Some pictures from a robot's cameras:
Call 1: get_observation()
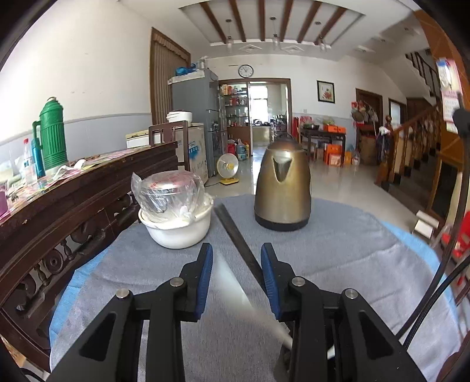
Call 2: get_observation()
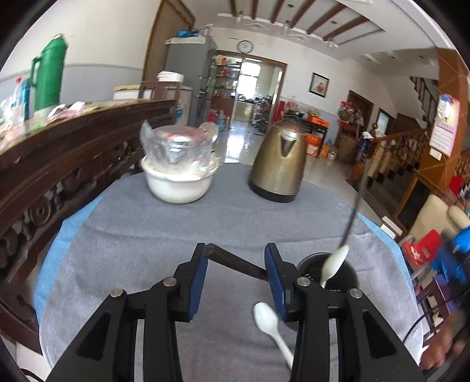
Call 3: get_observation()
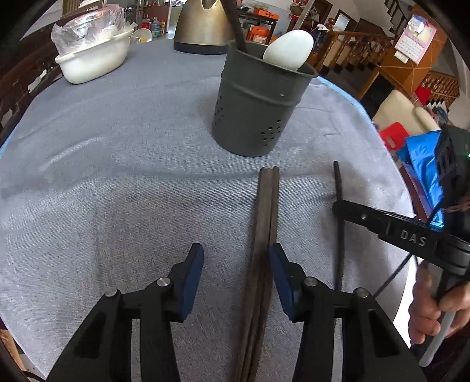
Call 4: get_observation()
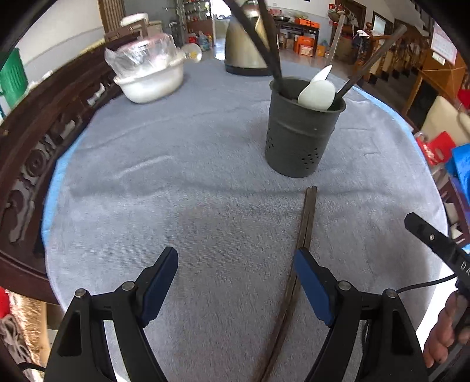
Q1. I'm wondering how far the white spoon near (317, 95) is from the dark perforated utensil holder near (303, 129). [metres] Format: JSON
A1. {"result_m": 0.037}

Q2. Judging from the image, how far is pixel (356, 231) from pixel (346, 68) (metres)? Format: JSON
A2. {"result_m": 4.172}

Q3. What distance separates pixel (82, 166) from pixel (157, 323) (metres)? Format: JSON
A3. {"result_m": 0.304}

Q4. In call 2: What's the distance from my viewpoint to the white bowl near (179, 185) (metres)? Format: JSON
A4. {"result_m": 0.347}

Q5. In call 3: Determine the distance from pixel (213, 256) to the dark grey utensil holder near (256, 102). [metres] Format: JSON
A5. {"result_m": 0.118}

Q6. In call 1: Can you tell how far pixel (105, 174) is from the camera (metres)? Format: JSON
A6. {"result_m": 0.390}

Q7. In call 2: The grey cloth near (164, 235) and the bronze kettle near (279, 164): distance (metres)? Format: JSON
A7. {"result_m": 0.312}

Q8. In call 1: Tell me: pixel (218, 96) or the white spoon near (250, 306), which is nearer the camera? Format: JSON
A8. {"result": "white spoon near (250, 306)"}

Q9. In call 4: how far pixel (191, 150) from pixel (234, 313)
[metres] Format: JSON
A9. {"result_m": 0.215}

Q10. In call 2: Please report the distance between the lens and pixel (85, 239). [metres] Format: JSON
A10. {"result_m": 0.239}

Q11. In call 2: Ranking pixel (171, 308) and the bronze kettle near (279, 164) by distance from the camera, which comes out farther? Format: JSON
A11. {"result": "bronze kettle near (279, 164)"}

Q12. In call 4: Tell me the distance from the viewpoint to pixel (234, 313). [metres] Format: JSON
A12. {"result_m": 0.143}

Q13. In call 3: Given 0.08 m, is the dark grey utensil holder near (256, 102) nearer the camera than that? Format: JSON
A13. {"result": false}

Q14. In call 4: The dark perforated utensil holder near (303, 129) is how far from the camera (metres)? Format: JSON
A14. {"result_m": 0.154}

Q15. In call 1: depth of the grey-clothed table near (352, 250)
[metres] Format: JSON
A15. {"result_m": 0.335}

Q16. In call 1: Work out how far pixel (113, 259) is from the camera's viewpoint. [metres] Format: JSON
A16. {"result_m": 0.334}

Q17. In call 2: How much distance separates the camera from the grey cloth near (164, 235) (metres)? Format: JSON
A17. {"result_m": 0.308}

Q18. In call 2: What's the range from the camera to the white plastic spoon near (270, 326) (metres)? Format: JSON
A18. {"result_m": 0.193}

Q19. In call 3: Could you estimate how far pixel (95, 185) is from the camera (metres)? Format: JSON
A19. {"result_m": 0.125}

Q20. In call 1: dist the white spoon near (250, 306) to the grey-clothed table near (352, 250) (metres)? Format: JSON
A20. {"result_m": 0.263}

